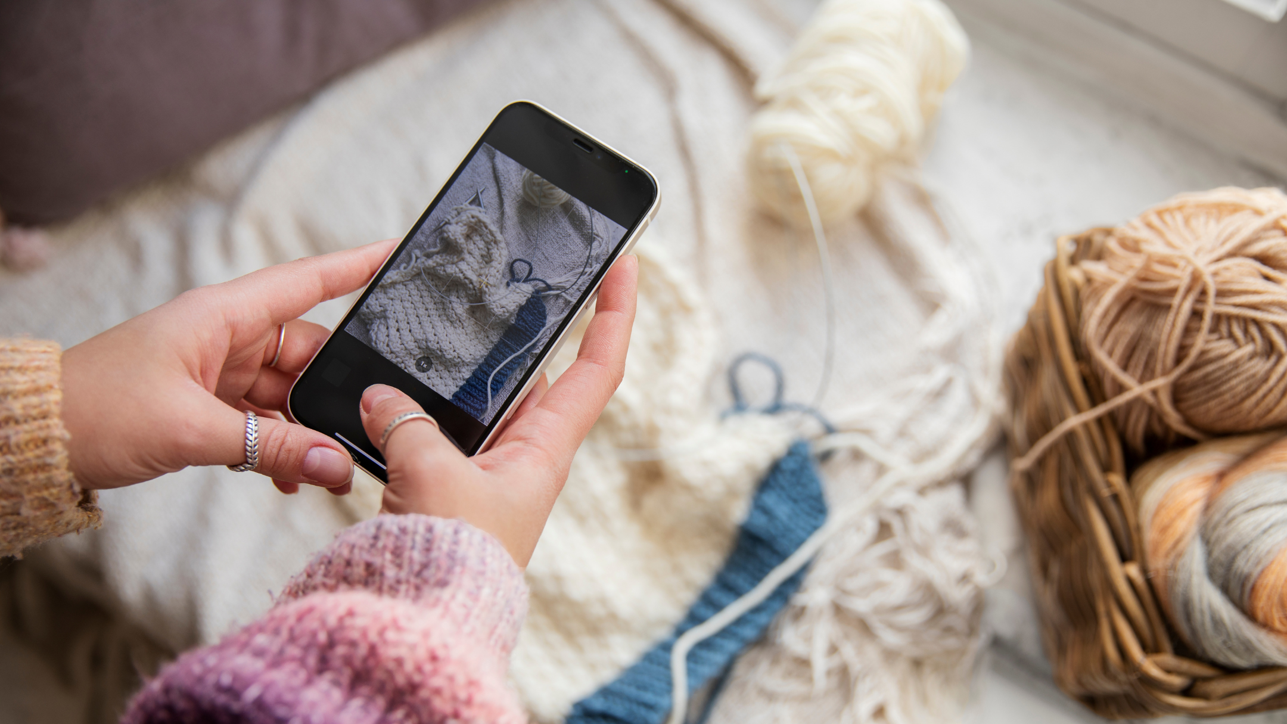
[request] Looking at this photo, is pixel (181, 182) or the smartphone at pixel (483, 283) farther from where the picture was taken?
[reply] Pixel (181, 182).
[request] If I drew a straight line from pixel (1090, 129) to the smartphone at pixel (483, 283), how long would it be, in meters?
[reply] Approximately 0.341 meters.
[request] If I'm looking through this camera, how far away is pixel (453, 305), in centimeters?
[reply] Approximately 31.2 centimeters.
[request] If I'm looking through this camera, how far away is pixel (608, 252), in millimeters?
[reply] Approximately 312 millimeters.
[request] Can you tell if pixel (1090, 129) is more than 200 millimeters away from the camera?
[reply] Yes.
